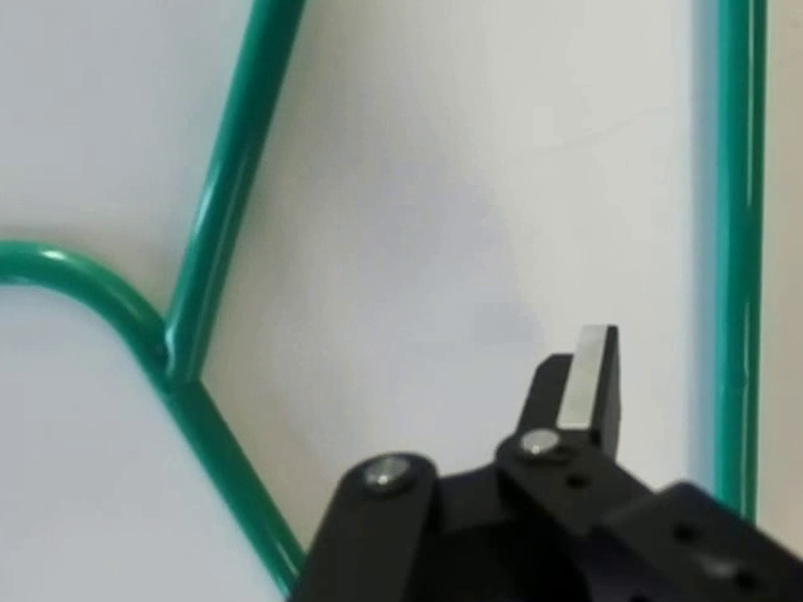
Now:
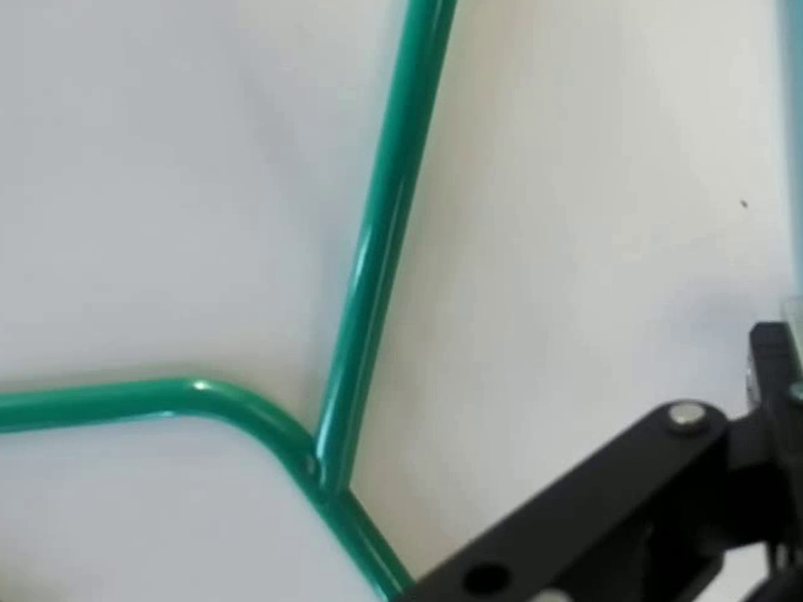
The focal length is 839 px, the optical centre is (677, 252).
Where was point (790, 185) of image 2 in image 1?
[689, 89]
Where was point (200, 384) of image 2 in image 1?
[51, 253]
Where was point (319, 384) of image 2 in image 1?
[174, 268]
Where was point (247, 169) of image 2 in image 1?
[111, 21]
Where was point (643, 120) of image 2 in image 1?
[539, 5]
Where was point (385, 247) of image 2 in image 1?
[253, 116]
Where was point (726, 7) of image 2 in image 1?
out of view
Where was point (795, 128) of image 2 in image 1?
[698, 27]
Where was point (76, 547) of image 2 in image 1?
out of view
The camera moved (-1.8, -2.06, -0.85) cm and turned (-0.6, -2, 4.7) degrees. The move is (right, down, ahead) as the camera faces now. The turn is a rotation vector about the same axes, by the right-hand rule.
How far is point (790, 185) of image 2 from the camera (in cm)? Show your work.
In image 1: (689, 89)
Lens distortion: small
Corrected for the turn = (689, 89) rotated by (0.6, 2, -4.7) degrees = (705, 78)
Parallax in y = 78 - 185 = -107 px
Pixels from centre = 78 - 252 = -174 px
Depth = (focal length * move down - pixels from centre * move ahead) / parallax = (839 * (-2.06) - (-174) * (-0.85)) / (-107) = (-1728.34 - 147.9) / (-107) = -1876.24 / (-107) = 17.5 cm
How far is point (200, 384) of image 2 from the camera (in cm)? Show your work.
In image 1: (51, 253)
Lens distortion: small
Corrected for the turn = (51, 253) rotated by (0.6, 2, -4.7) degrees = (97, 293)
Parallax in x = 97 - 200 = -103 px
Pixels from centre = 97 - 677 = -580 px
Depth = (focal length * move right - pixels from centre * move ahead) / parallax = (839 * (-1.8) - (-580) * (-0.85)) / (-103) = (-1510.2 - 493) / (-103) = -2003.2 / (-103) = 19.4 cm
